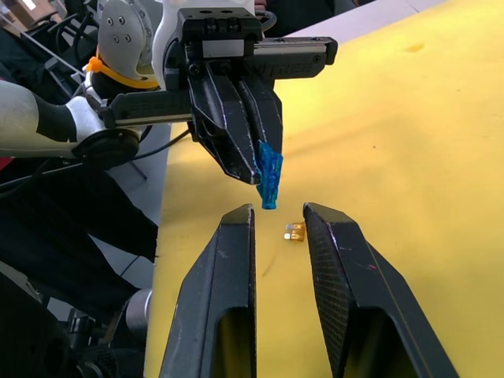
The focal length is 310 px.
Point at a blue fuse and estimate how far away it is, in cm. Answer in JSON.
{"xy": [270, 159], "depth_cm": 10.0}
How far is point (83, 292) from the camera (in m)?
0.91
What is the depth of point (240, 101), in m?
0.12
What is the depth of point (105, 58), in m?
0.25
